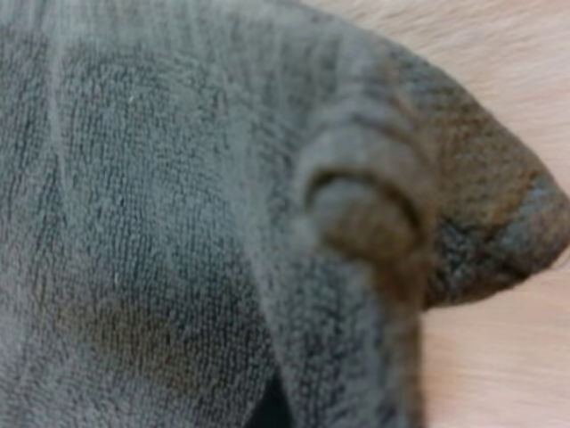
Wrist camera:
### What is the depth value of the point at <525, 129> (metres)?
About 0.185m

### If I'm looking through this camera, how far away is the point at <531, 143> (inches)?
About 6.9in

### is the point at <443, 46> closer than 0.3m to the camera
Yes

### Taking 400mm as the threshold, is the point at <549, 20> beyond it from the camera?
No

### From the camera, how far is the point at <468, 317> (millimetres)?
About 205mm

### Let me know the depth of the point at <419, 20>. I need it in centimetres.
About 18.0cm

